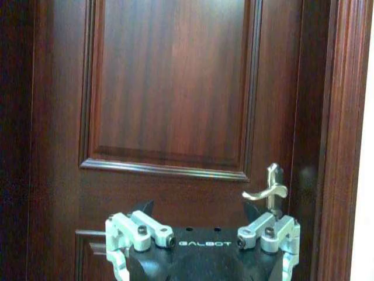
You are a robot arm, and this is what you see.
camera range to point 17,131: 42.7 cm
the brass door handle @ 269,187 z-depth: 47.8 cm
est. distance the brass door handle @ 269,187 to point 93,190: 44.7 cm
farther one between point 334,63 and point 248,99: point 248,99
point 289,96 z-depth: 51.6 cm
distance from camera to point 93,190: 48.3 cm
